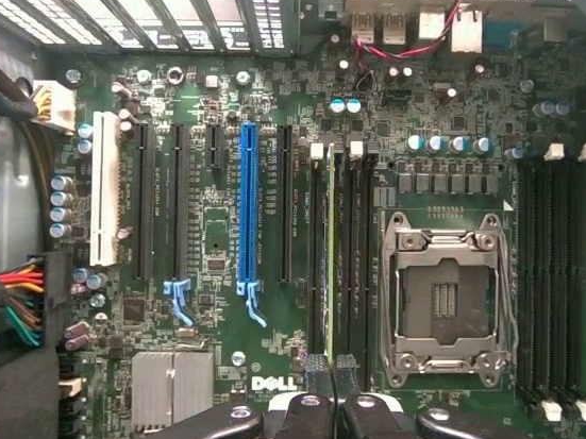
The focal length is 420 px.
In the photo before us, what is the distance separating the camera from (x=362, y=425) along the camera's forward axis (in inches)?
3.33

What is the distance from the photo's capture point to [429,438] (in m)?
0.084

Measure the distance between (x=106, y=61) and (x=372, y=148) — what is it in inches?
6.57

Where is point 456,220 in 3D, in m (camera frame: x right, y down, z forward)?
(0.099, 0.001, 0.249)

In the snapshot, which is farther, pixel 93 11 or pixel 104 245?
pixel 104 245

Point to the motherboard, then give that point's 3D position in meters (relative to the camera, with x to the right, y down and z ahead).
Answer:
[215, 250], at (-0.046, 0.018, 0.251)

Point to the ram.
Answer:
(331,259)

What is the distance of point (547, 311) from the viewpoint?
245 mm

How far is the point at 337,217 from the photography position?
24.8 cm

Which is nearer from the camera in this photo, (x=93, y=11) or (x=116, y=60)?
(x=93, y=11)

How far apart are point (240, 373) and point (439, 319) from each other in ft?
0.402

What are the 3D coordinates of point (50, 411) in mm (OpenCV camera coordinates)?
(-125, 99, 221)

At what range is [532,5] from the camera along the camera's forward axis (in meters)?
0.218

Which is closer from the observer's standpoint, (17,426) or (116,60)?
(17,426)

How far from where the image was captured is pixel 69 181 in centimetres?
25.0

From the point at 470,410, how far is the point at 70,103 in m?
0.300

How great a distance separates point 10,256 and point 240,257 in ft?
0.401

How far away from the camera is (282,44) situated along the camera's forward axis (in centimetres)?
23.2

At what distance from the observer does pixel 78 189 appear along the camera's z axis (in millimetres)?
252
